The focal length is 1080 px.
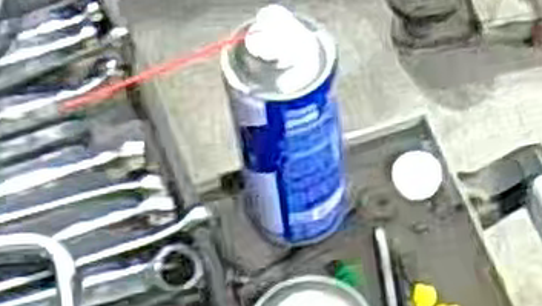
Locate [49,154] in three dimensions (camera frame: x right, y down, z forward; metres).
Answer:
(-0.150, 0.001, 0.743)

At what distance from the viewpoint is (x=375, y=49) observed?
5.889 ft

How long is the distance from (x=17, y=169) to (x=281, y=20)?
0.791 ft

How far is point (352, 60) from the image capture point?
70.85 inches

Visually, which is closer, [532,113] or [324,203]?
[324,203]

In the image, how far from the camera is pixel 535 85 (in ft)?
5.659

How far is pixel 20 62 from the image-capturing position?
0.763 m

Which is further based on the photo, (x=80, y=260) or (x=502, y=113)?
(x=502, y=113)

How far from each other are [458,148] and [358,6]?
292mm

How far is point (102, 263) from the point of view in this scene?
2.203 feet

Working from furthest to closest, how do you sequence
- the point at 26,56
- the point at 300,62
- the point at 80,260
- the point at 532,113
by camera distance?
the point at 532,113 > the point at 26,56 > the point at 80,260 > the point at 300,62

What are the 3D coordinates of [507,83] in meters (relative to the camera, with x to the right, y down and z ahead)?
(0.383, -0.112, 1.740)

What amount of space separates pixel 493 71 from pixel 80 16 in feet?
3.547

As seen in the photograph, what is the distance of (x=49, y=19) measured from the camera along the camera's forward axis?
776 millimetres

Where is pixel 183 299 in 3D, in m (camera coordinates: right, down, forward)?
(-0.054, 0.091, 0.672)

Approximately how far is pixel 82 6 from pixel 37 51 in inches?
1.78

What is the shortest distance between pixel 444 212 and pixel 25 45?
314 millimetres

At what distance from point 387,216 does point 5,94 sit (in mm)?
276

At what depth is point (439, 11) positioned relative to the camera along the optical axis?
1670 mm

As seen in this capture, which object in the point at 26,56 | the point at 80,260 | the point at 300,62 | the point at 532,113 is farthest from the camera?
the point at 532,113

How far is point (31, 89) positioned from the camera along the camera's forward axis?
75.9cm

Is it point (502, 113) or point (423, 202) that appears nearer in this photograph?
point (423, 202)

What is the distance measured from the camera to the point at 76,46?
770 mm
